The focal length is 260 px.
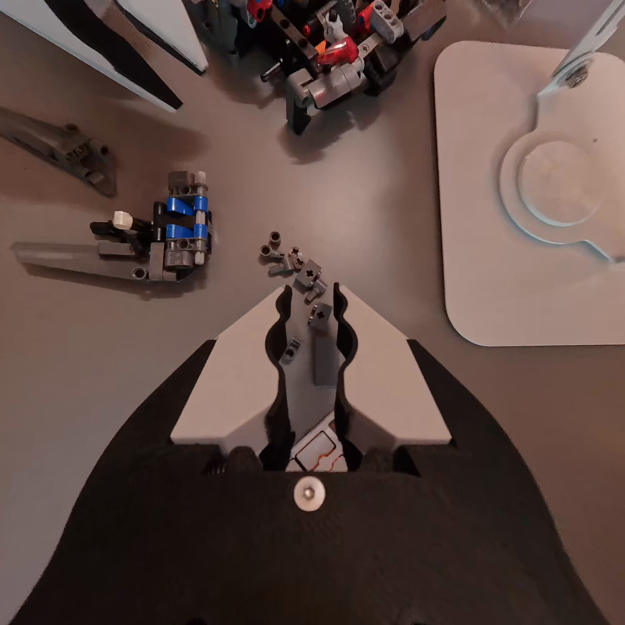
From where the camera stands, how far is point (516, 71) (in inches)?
7.81

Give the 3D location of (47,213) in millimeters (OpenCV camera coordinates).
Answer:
(-165, -62, 163)

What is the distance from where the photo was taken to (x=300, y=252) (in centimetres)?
17.6

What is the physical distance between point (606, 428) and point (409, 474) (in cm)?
22.6

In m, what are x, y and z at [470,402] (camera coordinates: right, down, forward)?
(0.043, 0.025, 0.072)

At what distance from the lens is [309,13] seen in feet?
0.557

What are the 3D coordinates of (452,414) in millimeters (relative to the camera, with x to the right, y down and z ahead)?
(37, 27, 69)

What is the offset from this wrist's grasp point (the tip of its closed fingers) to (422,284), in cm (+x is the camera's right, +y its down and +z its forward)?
(7.6, -0.5, 3.0)

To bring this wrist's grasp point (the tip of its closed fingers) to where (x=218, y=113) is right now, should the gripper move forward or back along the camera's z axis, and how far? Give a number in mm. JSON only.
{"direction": "forward", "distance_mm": 27}

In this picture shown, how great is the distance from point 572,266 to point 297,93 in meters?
0.221

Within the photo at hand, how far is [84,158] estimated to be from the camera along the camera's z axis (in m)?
0.165

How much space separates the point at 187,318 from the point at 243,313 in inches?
1.36

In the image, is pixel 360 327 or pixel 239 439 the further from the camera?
pixel 360 327

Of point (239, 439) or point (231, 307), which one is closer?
point (239, 439)

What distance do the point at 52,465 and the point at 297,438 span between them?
142 mm

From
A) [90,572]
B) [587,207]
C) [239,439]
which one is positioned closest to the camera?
[90,572]

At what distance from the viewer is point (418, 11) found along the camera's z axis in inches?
6.31

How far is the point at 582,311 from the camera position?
186 millimetres

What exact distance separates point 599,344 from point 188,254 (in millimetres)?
286

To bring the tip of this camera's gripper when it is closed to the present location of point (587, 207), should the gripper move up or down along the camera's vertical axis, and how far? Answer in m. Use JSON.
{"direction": "up", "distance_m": 0.059}

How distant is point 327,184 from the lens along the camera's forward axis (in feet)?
0.598

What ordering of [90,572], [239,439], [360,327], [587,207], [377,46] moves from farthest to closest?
[587,207] → [377,46] → [360,327] → [239,439] → [90,572]

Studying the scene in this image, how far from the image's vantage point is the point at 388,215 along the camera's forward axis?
0.184 meters

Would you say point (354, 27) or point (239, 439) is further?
point (354, 27)

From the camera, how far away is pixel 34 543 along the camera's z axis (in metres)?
0.147

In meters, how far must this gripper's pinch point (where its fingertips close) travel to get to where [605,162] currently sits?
0.241

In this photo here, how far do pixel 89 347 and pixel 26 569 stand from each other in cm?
12.5
